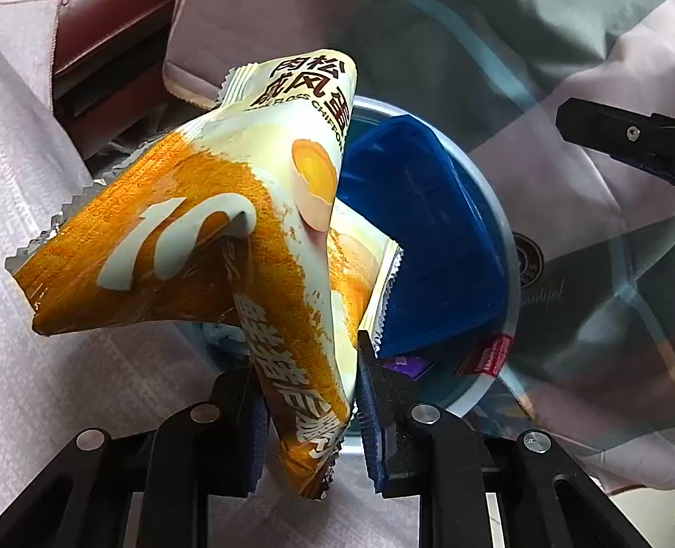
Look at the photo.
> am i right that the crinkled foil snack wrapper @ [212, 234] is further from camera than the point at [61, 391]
no
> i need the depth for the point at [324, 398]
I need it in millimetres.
roughly 85 millimeters
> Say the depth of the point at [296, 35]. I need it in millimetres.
roughly 276 millimeters
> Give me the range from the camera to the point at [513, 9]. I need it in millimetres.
roughly 183 millimeters
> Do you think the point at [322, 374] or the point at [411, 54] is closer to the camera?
the point at [322, 374]
